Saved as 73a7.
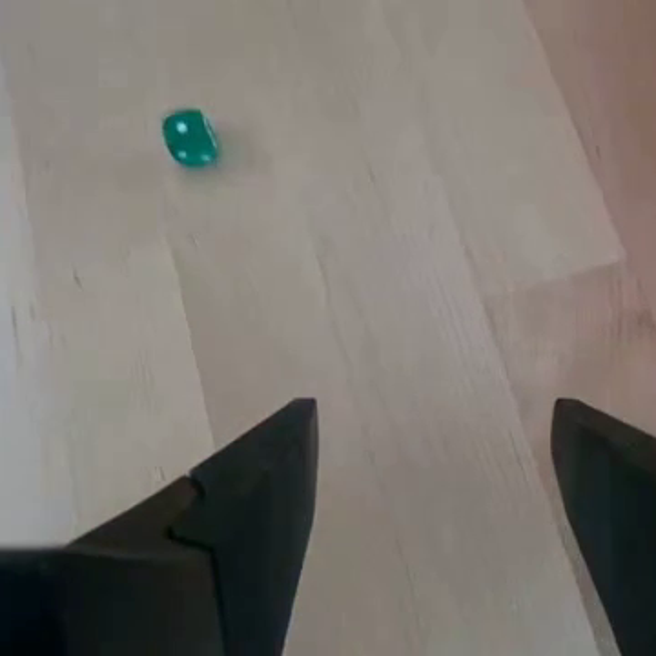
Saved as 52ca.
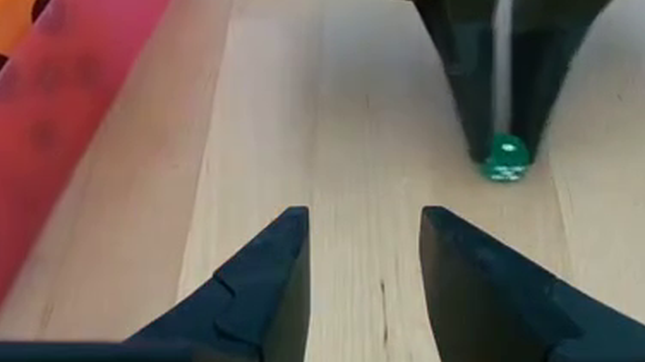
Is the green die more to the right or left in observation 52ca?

Right

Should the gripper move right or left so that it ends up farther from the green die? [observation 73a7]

Right

